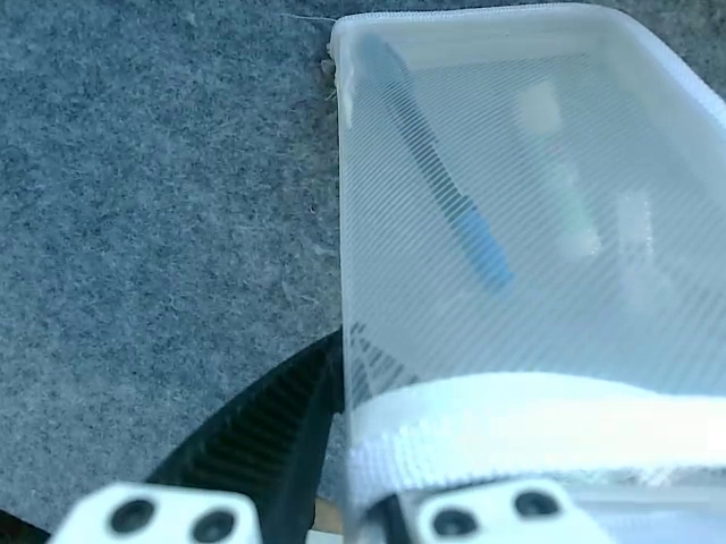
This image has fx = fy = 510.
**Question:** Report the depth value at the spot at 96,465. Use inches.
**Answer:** Around 11.7 inches.

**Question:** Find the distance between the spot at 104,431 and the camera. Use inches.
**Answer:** Around 11.6 inches.

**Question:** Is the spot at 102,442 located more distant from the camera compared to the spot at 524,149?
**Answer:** Yes.

